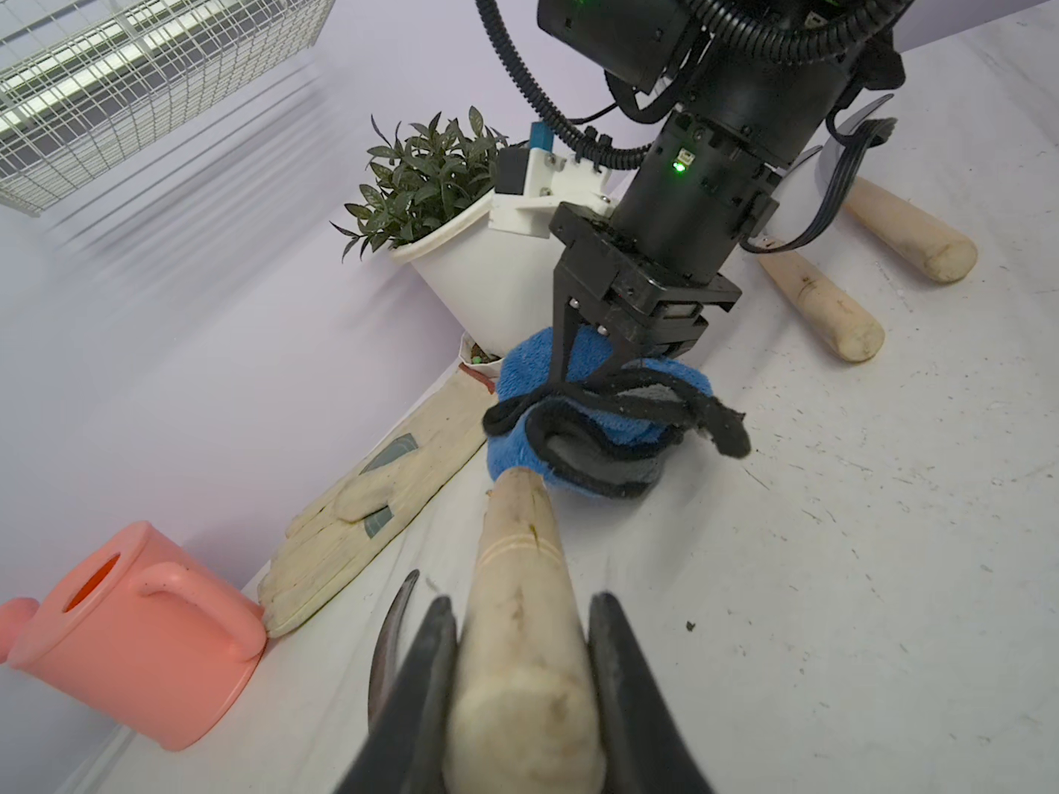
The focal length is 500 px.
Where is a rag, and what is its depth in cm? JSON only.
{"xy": [594, 432], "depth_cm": 25.4}
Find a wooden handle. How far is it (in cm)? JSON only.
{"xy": [837, 317], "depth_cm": 26.3}
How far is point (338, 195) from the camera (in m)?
0.525
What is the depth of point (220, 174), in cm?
46.7
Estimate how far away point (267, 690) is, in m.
0.341
